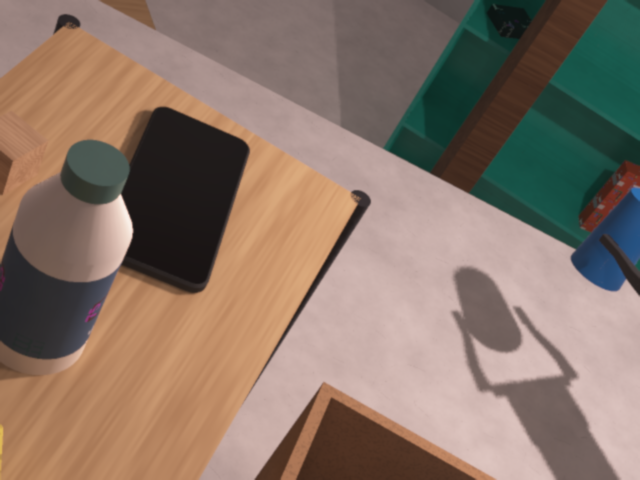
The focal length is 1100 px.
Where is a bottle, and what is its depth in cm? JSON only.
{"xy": [63, 259], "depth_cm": 52.6}
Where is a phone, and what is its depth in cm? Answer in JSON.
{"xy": [181, 197], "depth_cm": 71.3}
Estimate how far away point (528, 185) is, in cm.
237.7
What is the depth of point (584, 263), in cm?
123.3
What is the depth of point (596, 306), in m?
1.504
